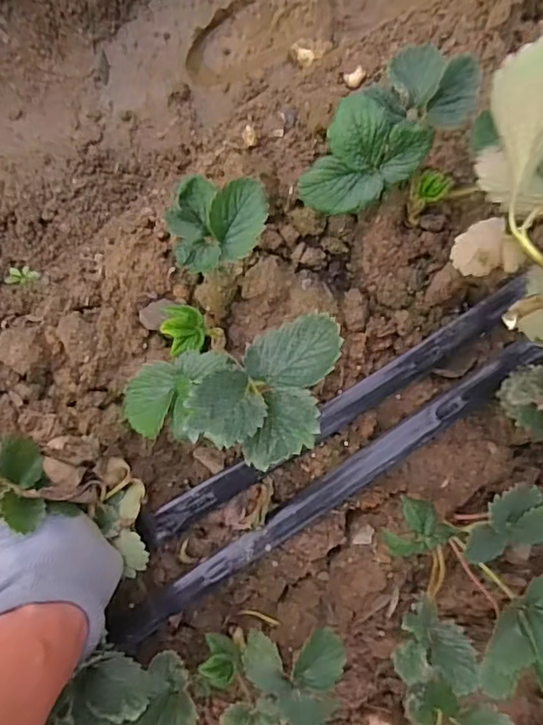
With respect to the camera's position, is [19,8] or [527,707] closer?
[19,8]

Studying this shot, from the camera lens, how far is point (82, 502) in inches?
15.57

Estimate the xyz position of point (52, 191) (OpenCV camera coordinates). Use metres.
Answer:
(-0.272, -0.212, 0.697)

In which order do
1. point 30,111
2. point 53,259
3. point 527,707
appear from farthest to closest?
1. point 527,707
2. point 30,111
3. point 53,259

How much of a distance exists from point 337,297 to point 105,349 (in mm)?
177

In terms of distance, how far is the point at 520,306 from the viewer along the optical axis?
0.273m

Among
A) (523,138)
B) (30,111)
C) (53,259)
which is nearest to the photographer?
(523,138)

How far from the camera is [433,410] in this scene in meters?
0.405

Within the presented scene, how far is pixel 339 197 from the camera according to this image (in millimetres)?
375

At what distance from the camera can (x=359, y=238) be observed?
42.3cm

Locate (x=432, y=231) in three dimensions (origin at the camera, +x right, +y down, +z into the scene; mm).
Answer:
(121, -99, 419)

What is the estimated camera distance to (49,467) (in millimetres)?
381

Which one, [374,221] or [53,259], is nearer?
[374,221]

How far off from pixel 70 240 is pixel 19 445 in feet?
1.058

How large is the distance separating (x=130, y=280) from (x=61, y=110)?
0.435m

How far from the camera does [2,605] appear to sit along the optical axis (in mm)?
322

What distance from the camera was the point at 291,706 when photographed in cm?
38.8

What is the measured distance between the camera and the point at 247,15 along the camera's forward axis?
74.3 centimetres

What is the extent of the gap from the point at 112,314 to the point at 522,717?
83.4 centimetres

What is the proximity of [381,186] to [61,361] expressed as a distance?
0.267 meters

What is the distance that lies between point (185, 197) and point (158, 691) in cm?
32.5

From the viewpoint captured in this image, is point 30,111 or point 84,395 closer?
point 84,395

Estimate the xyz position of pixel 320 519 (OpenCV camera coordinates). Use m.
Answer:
(0.036, 0.116, 0.409)
